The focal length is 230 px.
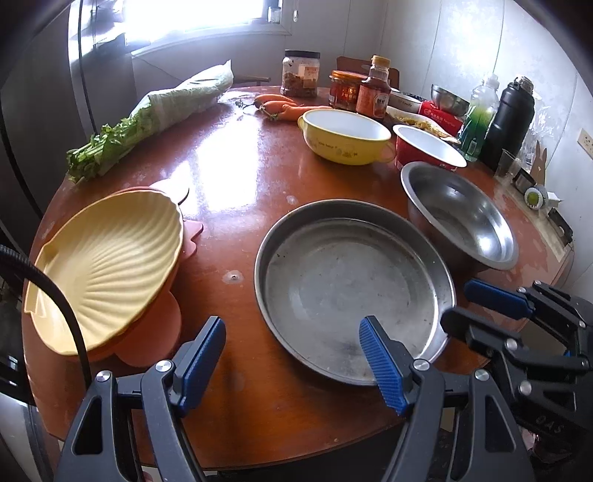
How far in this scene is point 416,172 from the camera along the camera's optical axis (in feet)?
0.646

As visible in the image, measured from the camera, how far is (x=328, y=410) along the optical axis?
10.6 cm

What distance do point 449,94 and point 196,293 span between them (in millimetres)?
661

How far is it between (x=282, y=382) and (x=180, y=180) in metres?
0.227

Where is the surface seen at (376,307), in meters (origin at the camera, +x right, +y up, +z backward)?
(0.055, -0.033, -0.144)

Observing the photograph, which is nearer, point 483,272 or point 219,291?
point 219,291

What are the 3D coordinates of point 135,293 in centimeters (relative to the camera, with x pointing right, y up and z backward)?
(-10.0, -2.1, -11.7)

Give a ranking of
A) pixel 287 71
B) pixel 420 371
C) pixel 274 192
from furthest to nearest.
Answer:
pixel 287 71 → pixel 274 192 → pixel 420 371

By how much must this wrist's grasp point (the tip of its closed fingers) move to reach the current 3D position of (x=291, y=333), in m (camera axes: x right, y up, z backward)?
(-0.002, -0.009, 0.002)

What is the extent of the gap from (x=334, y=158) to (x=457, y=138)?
0.388 m

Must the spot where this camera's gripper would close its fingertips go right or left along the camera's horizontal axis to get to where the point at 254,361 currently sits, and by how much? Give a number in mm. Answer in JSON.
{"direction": "left", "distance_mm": 23}

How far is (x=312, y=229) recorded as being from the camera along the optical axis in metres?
0.173

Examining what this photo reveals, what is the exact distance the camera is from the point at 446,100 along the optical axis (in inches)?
14.42

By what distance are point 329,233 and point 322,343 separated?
85 millimetres

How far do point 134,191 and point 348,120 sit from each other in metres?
0.288

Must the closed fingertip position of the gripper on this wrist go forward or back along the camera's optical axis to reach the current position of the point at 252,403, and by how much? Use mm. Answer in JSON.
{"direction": "back", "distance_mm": 25}

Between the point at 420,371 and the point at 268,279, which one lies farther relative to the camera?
the point at 268,279

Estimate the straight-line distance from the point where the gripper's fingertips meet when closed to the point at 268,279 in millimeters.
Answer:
31

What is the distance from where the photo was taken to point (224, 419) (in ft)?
0.322

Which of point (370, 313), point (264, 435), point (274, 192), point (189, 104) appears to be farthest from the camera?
point (189, 104)

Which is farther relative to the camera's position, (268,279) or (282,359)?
(268,279)

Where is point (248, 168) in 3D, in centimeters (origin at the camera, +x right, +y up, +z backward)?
(-5.1, 10.3, -24.0)

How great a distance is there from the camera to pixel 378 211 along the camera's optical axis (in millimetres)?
173

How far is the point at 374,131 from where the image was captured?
0.265 meters

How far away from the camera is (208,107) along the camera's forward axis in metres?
0.397

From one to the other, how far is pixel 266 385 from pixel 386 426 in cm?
7.7

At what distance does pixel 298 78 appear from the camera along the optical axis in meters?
0.447
